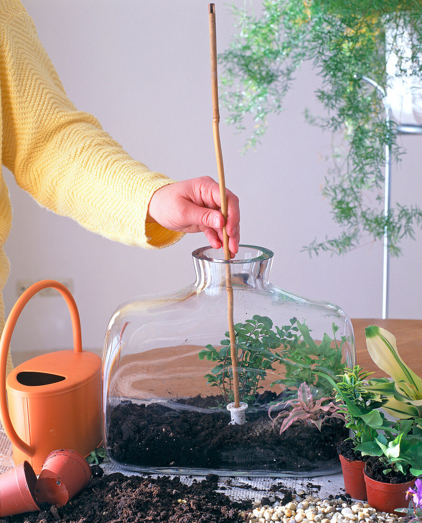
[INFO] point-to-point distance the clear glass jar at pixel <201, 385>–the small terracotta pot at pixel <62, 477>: 0.22 meters.
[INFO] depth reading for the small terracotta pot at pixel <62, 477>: 0.88 meters.
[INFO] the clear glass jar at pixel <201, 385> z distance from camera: 0.99 meters.
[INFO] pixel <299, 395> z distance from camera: 0.95 meters.
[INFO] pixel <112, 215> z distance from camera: 1.16 meters.
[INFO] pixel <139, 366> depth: 0.99 meters.
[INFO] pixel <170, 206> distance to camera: 1.07 meters.
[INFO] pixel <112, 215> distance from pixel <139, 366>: 0.27 meters.
